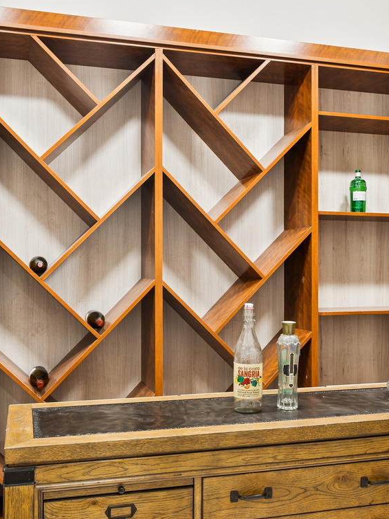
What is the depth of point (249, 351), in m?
1.60
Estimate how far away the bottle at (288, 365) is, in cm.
166.5
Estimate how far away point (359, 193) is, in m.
2.96
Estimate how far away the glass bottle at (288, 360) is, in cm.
166.5
